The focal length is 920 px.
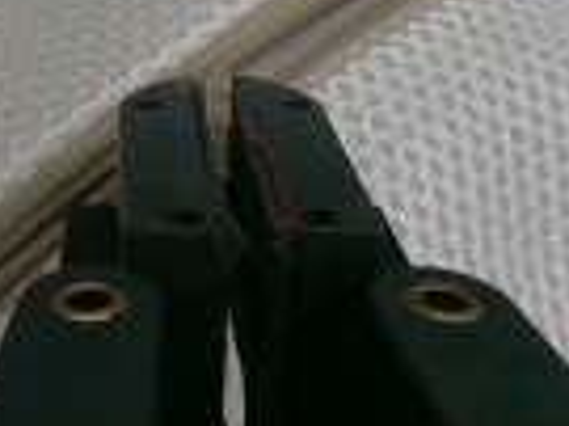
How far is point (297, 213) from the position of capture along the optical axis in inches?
3.19

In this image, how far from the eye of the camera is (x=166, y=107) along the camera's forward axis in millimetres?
103

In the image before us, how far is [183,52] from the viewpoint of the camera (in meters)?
0.147

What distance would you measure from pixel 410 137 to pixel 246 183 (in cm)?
6.5

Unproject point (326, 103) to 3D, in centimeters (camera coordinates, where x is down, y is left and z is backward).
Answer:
(-1.8, -0.6, -15.3)

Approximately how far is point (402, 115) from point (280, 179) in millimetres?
72

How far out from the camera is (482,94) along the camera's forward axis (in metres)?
0.164

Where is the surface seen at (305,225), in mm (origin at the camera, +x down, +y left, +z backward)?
(1, -1, -79)

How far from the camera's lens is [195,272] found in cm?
7.9

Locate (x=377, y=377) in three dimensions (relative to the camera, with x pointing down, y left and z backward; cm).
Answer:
(1.2, -0.7, -7.3)

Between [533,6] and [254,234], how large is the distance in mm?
116

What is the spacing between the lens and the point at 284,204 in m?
0.084

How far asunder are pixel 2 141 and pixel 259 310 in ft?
0.226

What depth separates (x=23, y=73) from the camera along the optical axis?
158 millimetres

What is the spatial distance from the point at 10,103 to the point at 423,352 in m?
0.102

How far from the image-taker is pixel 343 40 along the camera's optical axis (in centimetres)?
16.4

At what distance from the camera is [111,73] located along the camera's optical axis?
143mm
